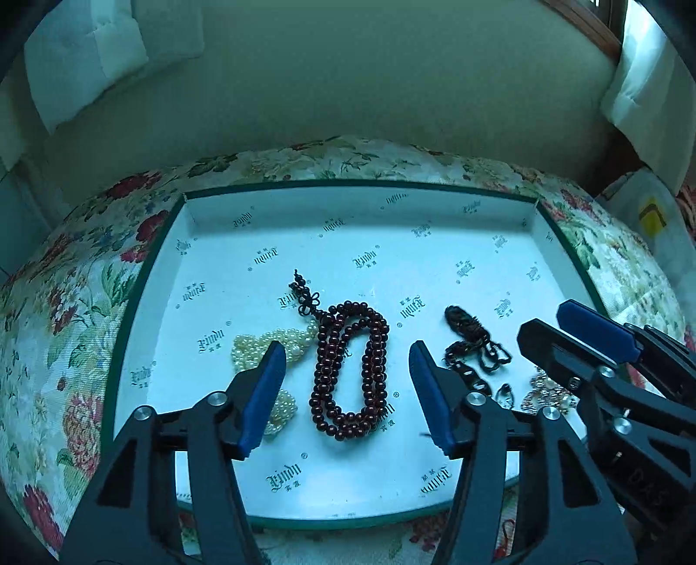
Point (551,227) is at a depth of 19.6cm.
Seen from the camera, point (460,486) lies at a depth of 4.7cm.
From the viewpoint of this photo, point (463,149) is 42.8cm away.
The direct distance between point (463,149) and point (294,447) works out to 51.7cm.
Seen from the camera, point (423,439) lies at a depth of 12.1cm.
Comparing point (294,447) and point (577,300), the more distant object is point (577,300).
The z-distance from the camera to point (163,143) is 31.8cm.
